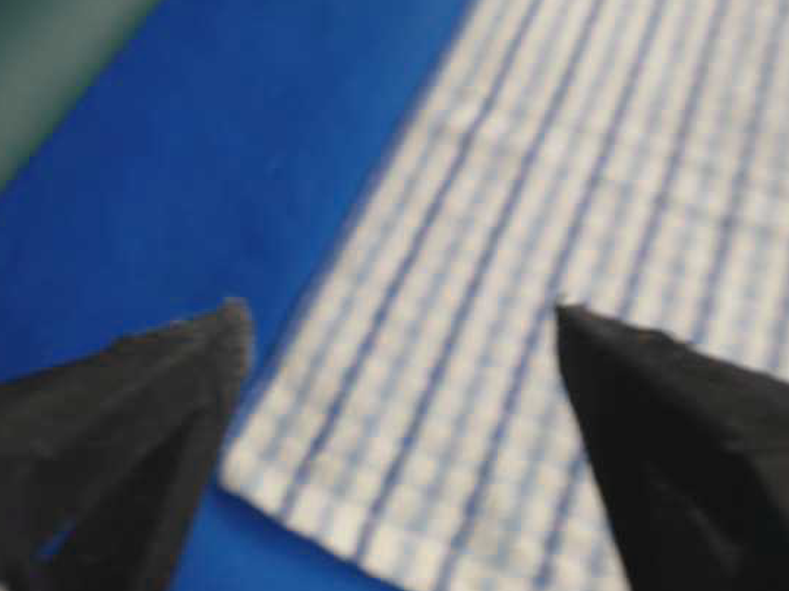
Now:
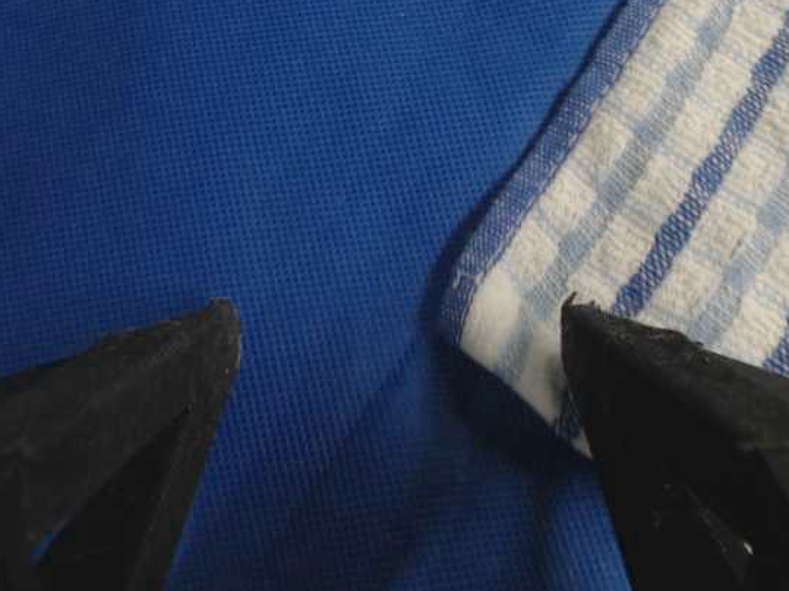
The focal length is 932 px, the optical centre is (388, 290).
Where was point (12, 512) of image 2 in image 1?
on the gripper
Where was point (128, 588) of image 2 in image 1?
on the gripper
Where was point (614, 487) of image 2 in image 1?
on the gripper
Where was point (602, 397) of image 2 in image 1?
on the gripper
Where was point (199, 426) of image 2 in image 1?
on the gripper
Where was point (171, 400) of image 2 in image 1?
on the gripper
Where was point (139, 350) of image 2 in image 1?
on the gripper
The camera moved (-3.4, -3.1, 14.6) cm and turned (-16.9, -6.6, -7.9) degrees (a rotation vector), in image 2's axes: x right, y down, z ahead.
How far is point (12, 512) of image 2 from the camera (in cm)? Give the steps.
Same point in image 1: it moves with the camera, so can't triangulate
Depth by eye: about 9.1 cm
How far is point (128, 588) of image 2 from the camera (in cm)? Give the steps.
Same point in image 1: it moves with the camera, so can't triangulate
Depth by eye: about 12.3 cm
